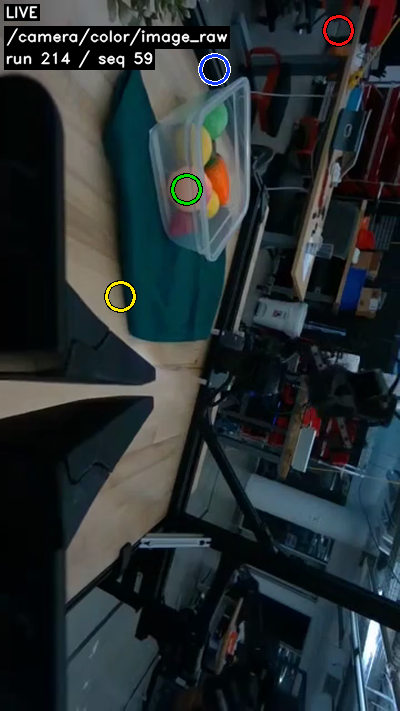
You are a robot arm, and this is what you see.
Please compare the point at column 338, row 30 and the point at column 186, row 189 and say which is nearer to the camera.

point at column 186, row 189

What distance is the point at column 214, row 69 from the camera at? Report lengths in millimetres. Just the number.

479

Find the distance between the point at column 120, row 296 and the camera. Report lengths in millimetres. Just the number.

430

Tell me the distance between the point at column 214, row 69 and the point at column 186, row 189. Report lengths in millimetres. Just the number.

211

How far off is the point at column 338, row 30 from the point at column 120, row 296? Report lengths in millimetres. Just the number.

5375

